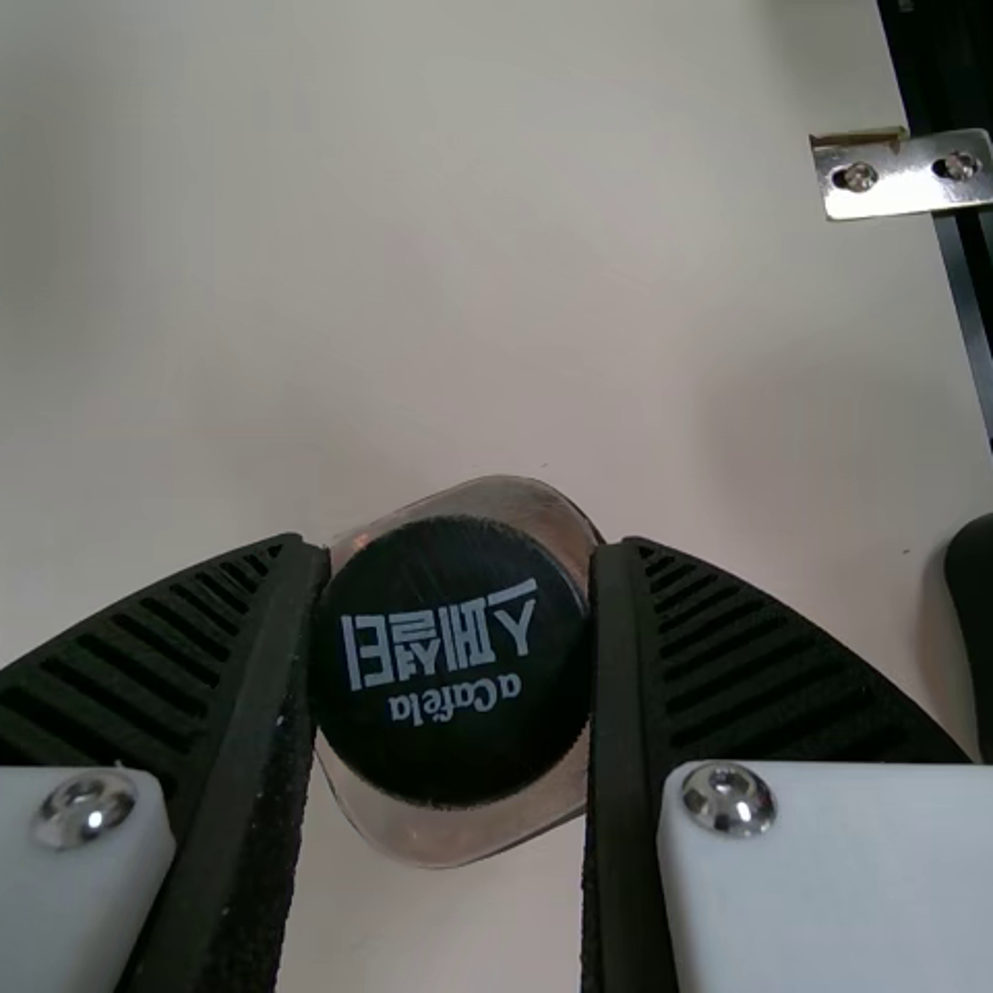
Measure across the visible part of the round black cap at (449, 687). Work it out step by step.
Actual span ≈ 3.8 cm
Opposite edges: (449, 518), (449, 805)
Span in the image = 805 - 518 = 287 px
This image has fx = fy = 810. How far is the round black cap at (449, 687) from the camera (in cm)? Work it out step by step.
Distance from the camera = focal length * actual span / span in the image = 810 * 3.8 / 287 = 10.7 cm
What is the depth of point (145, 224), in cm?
31.4
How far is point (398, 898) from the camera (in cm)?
25.1
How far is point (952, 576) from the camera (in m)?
0.263
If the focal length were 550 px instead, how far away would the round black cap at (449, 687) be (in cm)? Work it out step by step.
Distance from the camera = focal length * actual span / span in the image = 550 * 3.8 / 287 = 7.3 cm
